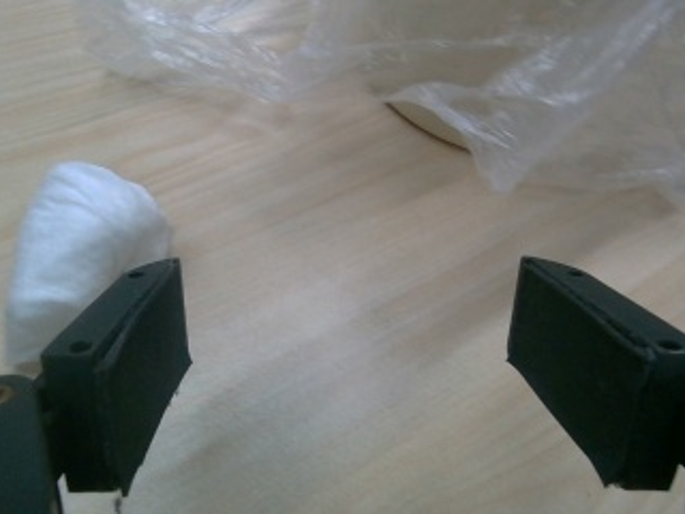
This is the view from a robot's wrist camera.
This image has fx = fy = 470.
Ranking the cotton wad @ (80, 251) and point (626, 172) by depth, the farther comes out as point (626, 172).
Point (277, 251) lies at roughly 165 millimeters from the camera.
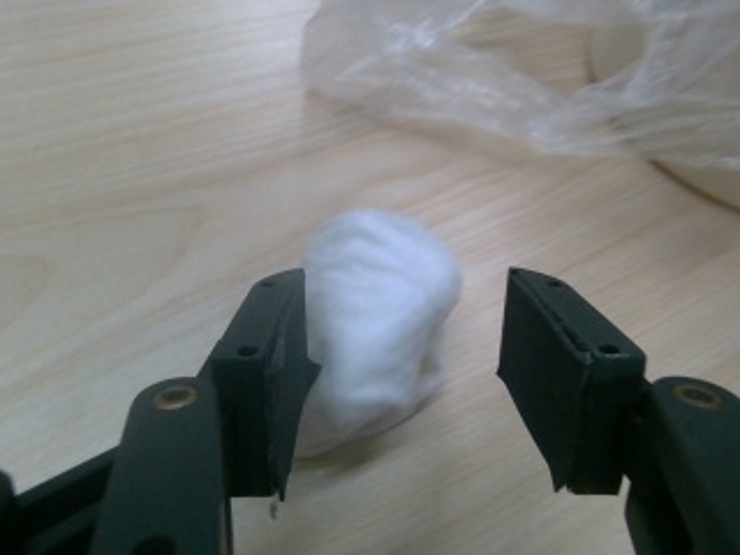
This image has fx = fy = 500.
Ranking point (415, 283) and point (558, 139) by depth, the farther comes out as point (558, 139).
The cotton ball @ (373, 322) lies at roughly 94 millimeters from the camera.
